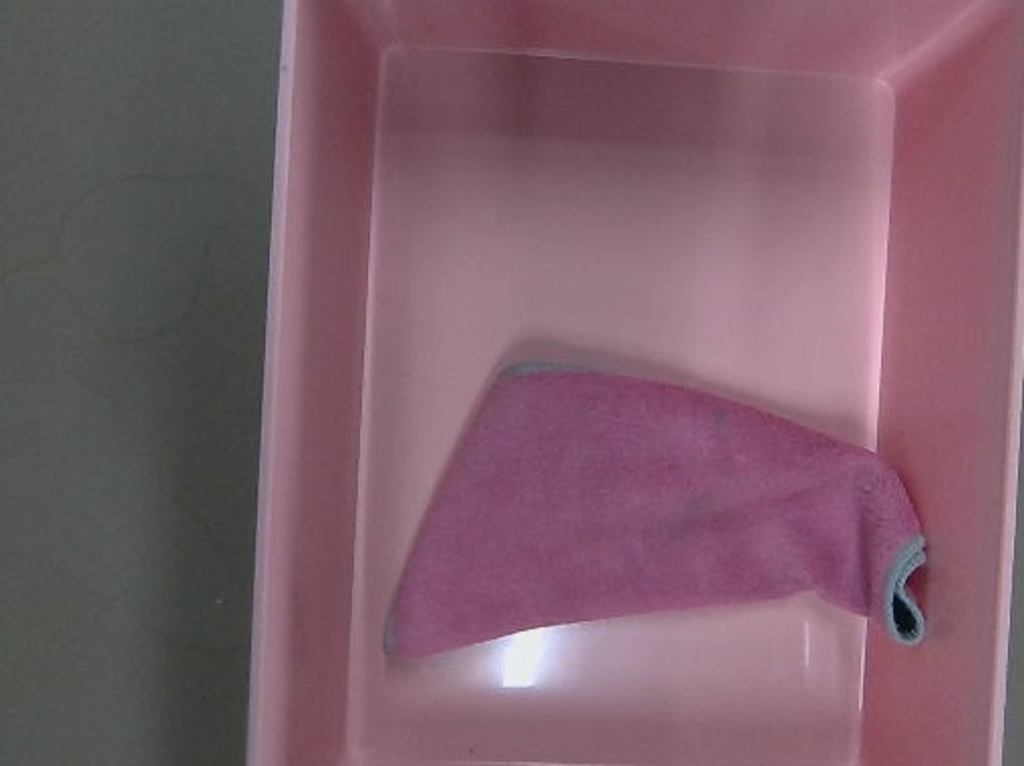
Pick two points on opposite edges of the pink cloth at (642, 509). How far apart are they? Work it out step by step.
Physical size ~ 19.5 cm
Edge pixels: (425, 516), (909, 501)
Apparent size = sqrt((909 - 425)**2 + (516 - 501)**2) = 484 px
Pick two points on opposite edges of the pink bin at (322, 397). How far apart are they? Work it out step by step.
Physical size ~ 24.4 cm
Edge pixels: (266, 379), (1019, 419)
Apparent size = sqrt((1019 - 266)**2 + (419 - 379)**2) = 754 px
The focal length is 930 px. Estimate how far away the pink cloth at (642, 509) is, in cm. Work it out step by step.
Distance from the camera = focal length * physical size / apparent size = 930 * 19.5 / 484 = 37.5 cm
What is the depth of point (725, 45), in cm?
37.9
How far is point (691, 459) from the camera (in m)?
0.38
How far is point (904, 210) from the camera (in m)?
0.39
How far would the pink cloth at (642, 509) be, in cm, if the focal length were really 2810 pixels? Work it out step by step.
Distance from the camera = focal length * physical size / apparent size = 2810 * 19.5 / 484 = 113.2 cm
